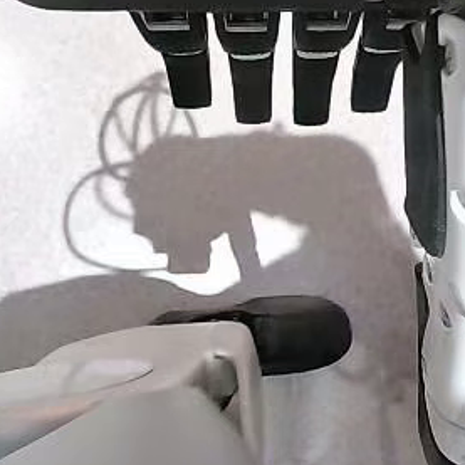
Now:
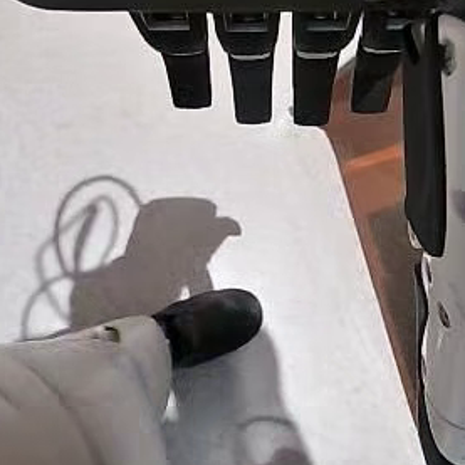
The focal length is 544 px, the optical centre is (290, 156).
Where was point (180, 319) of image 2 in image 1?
[260, 322]
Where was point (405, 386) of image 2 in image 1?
out of view
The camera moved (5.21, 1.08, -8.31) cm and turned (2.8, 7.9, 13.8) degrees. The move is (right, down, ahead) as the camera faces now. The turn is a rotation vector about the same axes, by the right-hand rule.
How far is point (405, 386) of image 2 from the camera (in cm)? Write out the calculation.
Match in image 1: out of view, so can't triangulate
Depth by eye ≈ 56.4 cm
